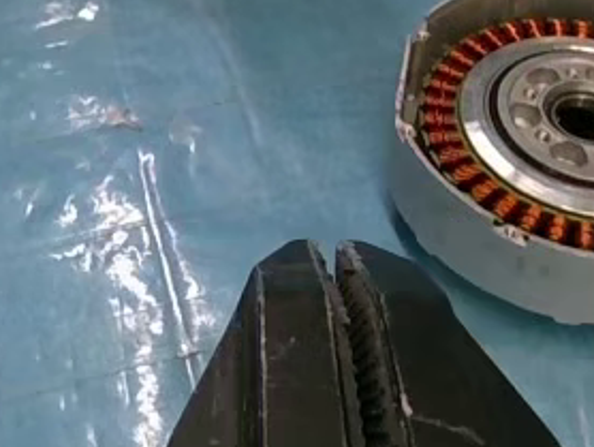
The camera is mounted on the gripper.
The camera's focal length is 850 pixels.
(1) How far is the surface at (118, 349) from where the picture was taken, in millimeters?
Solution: Around 195 mm.
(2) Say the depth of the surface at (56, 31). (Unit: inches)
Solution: Around 10.3 in.
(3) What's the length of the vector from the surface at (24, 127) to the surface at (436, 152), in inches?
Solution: Around 4.6 in.
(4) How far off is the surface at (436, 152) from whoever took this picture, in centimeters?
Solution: Around 19.6 cm.
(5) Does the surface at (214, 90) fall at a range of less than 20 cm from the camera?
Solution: No.
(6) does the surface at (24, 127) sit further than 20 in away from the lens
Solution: No.
